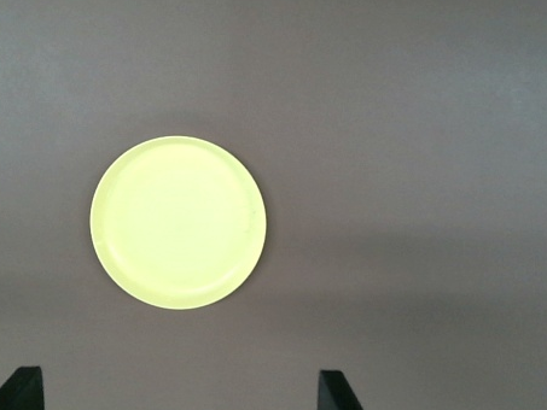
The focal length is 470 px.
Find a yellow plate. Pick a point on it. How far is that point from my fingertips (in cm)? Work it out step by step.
Where the fingertips would meet: pixel (186, 380), depth ≈ 16.4 cm
Yellow plate: pixel (178, 211), depth ≈ 50.6 cm
Forward = object depth - fingertip depth = 50.6 - 16.4 = 34.2 cm
Right of the fingertips ≈ -3.1 cm
Down from the fingertips ≈ -5.9 cm
Distance = √(forward² + right² + down²) = √(34.2² + (-3.1)² + (-5.9)²) = 34.8 cm
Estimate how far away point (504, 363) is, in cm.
51.0
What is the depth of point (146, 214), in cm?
50.8
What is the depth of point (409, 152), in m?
0.490
